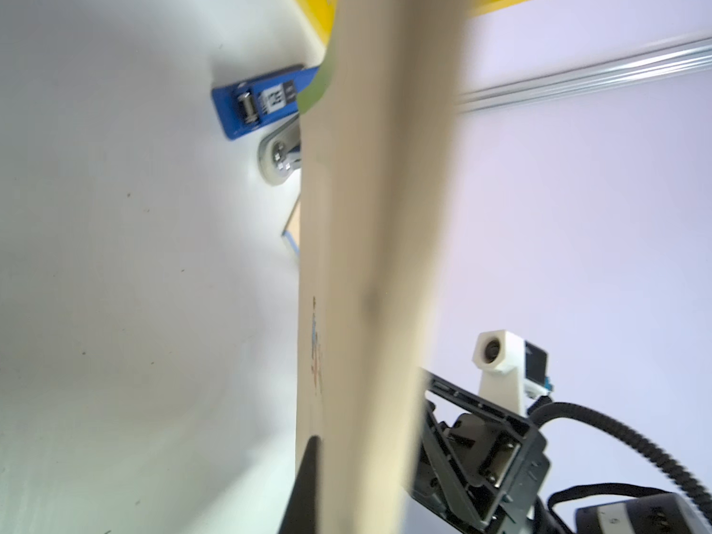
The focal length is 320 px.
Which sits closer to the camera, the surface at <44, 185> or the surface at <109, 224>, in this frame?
the surface at <44, 185>
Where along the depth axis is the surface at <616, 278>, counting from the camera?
61.7 cm
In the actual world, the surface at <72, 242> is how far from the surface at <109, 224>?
2.0 cm
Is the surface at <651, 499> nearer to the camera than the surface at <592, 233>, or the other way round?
the surface at <651, 499>
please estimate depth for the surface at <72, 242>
13.9 cm
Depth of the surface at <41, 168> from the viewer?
12.8 cm
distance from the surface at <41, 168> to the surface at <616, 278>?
77.6 cm
